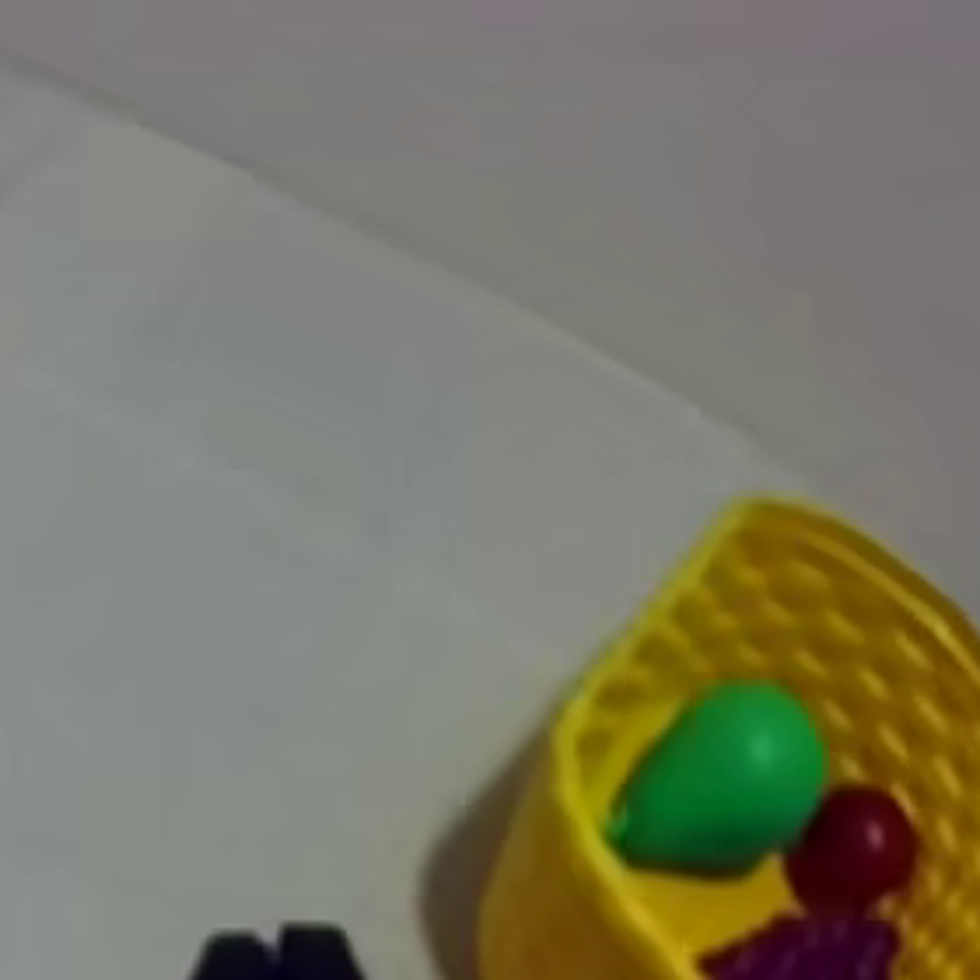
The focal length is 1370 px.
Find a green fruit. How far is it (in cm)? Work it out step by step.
Location: (719, 803)
Endpoints: (647, 867), (803, 711)
Size in pixels = √((803 - 647)² + (867 - 711)²) = 221 px
Actual size ≈ 7.9 cm
Distance = focal length · actual size / size in pixels = 1370 · 7.9 / 221 = 49.0 cm
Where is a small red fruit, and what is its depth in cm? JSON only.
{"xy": [859, 848], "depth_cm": 47.0}
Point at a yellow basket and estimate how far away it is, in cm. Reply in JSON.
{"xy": [792, 603], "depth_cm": 48.4}
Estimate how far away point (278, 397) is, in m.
0.546
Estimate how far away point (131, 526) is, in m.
0.480
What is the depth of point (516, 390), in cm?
60.2
